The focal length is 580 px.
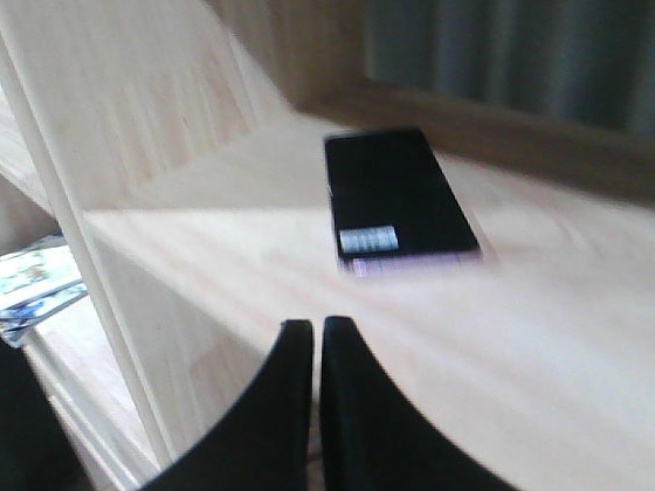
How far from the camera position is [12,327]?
0.799 meters

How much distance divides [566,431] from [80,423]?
81.4 cm

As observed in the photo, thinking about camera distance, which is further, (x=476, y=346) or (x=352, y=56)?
(x=352, y=56)

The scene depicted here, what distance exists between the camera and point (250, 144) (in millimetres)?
450

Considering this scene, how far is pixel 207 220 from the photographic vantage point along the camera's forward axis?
369 mm

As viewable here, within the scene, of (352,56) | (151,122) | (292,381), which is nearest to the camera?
(292,381)

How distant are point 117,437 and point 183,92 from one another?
455mm

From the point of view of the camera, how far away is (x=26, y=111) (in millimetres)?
344

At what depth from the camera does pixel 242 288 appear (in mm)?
310

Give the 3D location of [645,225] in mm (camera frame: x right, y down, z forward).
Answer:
(176, -12, 328)

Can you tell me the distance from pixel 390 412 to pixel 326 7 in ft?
1.482

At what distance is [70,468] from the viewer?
1460 mm

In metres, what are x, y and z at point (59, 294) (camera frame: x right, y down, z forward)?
(-0.383, 0.070, 0.832)

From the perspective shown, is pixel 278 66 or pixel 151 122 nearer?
pixel 151 122

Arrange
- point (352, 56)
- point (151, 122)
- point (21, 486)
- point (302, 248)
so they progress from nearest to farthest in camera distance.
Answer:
point (302, 248), point (151, 122), point (352, 56), point (21, 486)

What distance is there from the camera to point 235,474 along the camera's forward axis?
68 millimetres

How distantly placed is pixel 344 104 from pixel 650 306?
0.296 meters

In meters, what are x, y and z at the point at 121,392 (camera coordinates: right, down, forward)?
(-0.241, 0.172, 0.688)

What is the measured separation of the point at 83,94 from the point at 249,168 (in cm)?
12.1

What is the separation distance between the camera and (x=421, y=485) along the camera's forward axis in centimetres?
6.5

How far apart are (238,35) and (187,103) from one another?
0.064 m

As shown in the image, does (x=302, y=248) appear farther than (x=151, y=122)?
No

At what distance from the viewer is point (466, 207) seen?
0.356 m
